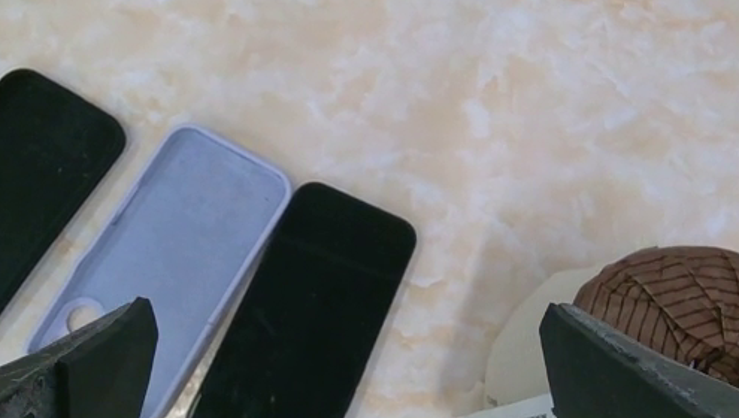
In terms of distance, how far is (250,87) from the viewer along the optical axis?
0.373 metres

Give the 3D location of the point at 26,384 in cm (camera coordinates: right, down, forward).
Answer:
(-5.0, 2.5, 9.2)

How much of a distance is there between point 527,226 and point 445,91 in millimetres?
93

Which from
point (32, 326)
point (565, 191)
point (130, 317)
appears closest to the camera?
point (130, 317)

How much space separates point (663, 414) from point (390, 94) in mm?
307

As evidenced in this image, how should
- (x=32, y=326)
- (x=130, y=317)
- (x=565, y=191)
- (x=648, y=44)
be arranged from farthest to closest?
(x=648, y=44) → (x=565, y=191) → (x=32, y=326) → (x=130, y=317)

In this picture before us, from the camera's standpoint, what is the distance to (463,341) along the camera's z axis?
343 mm

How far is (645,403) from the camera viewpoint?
0.313ft

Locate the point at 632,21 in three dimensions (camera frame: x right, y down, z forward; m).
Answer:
(0.167, -0.119, 0.412)

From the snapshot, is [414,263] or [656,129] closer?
[414,263]

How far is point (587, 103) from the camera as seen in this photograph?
1.286 ft

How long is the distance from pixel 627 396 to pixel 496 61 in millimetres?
317

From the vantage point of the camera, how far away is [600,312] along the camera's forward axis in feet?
0.772

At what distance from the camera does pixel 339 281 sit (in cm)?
33.9

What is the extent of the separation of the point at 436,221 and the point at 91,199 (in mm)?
187

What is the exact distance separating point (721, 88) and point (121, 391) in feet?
1.325

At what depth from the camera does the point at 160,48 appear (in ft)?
1.227

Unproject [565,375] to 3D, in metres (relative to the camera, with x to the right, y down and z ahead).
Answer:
(0.041, 0.035, 0.133)

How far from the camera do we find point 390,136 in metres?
0.373

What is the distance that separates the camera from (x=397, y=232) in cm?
35.0

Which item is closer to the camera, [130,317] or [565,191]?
[130,317]

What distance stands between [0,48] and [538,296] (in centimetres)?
32.6

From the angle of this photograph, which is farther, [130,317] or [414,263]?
[414,263]
